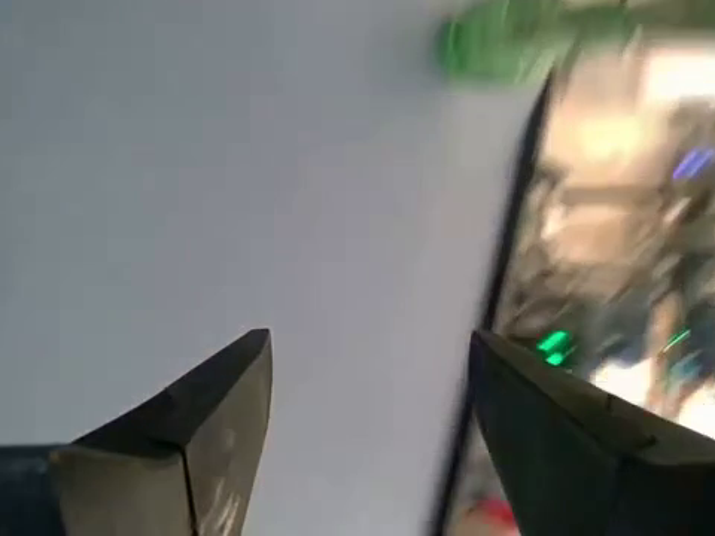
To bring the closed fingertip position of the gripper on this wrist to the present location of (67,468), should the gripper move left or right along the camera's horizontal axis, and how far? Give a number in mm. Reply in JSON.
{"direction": "left", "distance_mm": 27}

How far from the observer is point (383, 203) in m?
0.361

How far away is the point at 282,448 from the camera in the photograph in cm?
30.0

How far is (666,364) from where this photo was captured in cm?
254.4

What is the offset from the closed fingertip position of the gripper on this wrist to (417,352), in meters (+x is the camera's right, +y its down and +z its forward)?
(0.049, 0.057, 0.324)

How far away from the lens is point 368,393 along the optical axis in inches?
14.80

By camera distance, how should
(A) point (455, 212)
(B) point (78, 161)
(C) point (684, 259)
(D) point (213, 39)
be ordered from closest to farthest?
(B) point (78, 161) → (D) point (213, 39) → (A) point (455, 212) → (C) point (684, 259)

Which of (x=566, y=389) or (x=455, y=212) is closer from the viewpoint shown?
(x=566, y=389)

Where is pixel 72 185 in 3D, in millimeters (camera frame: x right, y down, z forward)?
(-113, -33, 183)

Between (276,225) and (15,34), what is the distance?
0.148 m

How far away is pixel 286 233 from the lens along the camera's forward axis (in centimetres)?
28.3

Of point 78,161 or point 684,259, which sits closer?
point 78,161

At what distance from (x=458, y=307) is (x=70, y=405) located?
14.52 inches

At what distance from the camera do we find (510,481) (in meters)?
0.087

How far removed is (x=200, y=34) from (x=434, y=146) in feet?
0.773

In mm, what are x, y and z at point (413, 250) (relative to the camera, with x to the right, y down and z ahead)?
(46, -14, 405)

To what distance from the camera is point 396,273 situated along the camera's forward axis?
1.278 ft

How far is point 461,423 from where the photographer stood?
0.513 metres

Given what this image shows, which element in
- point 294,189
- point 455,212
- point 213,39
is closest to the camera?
point 213,39

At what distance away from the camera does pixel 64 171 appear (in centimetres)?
18.0

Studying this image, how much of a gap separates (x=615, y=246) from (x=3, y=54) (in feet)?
10.392

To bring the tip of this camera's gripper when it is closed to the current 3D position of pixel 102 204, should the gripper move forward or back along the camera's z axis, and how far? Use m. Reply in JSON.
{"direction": "forward", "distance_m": 0.084}

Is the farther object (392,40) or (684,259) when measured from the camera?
(684,259)

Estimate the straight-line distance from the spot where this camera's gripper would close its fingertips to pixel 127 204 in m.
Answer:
0.147

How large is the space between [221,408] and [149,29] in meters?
0.194

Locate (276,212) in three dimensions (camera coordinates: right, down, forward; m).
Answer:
(-0.047, -0.032, 0.274)

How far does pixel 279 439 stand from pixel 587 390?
25.4 cm
